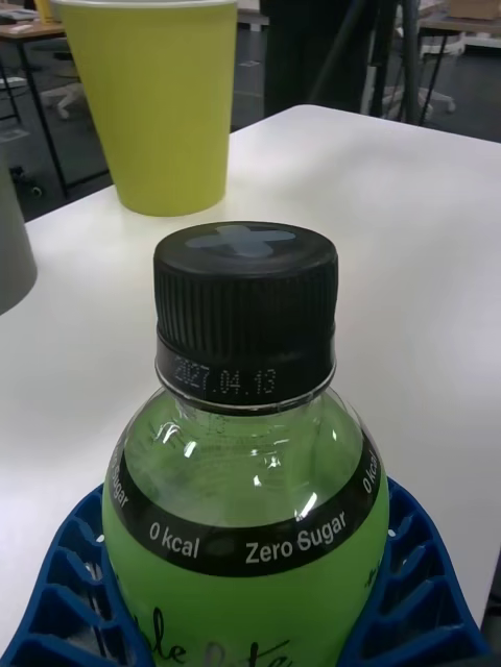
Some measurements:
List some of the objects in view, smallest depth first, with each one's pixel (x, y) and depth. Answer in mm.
yellow-green cup: [157, 76]; 425 mm
office chair: [61, 97]; 3169 mm

